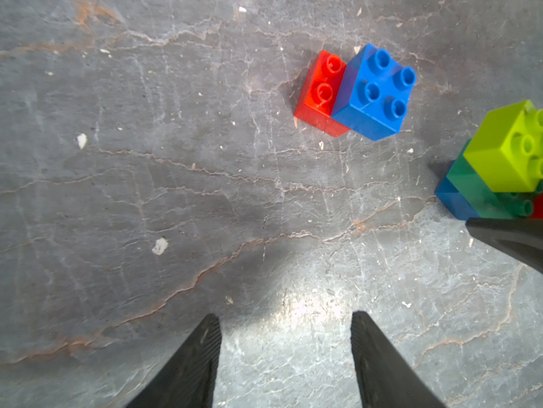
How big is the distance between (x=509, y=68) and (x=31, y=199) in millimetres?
345

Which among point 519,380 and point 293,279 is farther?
point 519,380

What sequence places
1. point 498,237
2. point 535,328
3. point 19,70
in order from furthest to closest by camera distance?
point 535,328
point 498,237
point 19,70

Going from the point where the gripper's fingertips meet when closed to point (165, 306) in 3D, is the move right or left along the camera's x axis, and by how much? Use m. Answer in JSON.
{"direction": "left", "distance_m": 0.060}

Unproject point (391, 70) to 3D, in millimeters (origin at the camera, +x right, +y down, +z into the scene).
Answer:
(61, -63, 110)

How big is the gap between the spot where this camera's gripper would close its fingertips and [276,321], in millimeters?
44

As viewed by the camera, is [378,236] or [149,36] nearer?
[149,36]

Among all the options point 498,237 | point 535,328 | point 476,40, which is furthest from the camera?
point 535,328

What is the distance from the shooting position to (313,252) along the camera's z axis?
14.2 centimetres

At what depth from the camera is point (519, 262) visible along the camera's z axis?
18.9 cm

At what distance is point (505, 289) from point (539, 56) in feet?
0.664

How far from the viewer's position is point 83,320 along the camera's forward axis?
115 millimetres

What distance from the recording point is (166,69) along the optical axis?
0.121 m

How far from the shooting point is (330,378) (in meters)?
0.146

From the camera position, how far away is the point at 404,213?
0.521 feet

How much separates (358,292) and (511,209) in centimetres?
10.0

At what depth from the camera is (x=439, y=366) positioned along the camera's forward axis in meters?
0.168

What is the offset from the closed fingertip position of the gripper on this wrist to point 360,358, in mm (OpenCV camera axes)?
(29, 7, -10)

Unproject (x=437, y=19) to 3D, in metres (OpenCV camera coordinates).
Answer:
(0.128, -0.133, 0.164)

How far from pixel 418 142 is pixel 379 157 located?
36 mm

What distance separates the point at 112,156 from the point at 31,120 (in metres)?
0.034

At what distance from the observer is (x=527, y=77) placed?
19.0 cm

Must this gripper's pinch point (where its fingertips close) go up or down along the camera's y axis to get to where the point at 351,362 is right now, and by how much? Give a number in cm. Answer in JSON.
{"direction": "down", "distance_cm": 4.9}

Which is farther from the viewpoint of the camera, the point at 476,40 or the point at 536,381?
the point at 536,381

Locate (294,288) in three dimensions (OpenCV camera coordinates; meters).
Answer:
(0.014, 0.048, 0.140)

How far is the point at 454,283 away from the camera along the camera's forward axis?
17.1 centimetres

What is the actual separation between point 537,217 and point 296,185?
135 millimetres
